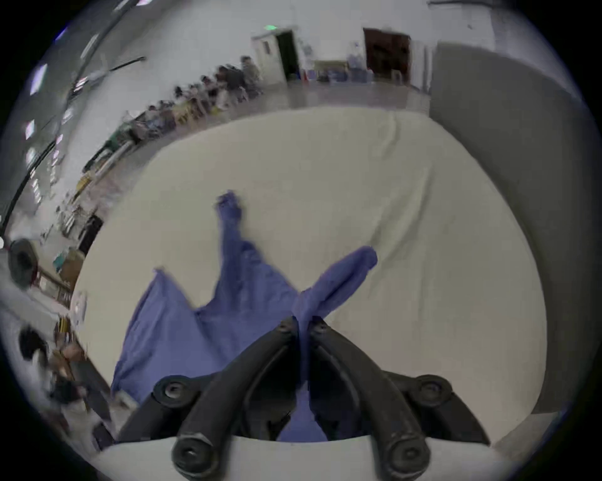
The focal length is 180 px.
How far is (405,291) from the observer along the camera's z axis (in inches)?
11.07

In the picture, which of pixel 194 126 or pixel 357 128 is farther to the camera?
pixel 194 126

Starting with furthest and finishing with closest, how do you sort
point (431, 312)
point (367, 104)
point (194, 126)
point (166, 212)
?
point (194, 126), point (367, 104), point (166, 212), point (431, 312)

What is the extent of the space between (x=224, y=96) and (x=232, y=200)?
4.604 meters

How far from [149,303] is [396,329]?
1.805ft

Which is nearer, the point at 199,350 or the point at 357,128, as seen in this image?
the point at 199,350

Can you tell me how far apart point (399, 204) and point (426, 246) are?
12.7 cm

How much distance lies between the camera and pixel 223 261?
35.8 cm

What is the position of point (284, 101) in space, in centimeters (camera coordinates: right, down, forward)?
(-38.1, -322.3, 329.6)

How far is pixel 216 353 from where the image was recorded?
254 millimetres

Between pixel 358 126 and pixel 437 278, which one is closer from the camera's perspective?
pixel 437 278

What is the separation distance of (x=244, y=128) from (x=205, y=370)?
3.667 ft

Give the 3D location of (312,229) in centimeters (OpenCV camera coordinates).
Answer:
(2.6, -2.4, 38.7)

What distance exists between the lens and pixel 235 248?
0.362m

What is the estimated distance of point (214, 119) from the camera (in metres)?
3.389

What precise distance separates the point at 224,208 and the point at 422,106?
194.80 inches

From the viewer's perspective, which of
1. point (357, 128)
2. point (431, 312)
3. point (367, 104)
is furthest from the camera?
point (367, 104)

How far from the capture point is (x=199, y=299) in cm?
32.6

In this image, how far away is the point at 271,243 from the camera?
1.254 ft

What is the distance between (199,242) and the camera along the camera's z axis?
41.8cm

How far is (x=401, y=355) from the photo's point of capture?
221mm

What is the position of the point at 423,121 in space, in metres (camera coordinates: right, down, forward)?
(0.724, -0.706, 0.736)

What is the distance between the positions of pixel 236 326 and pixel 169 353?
0.181 meters
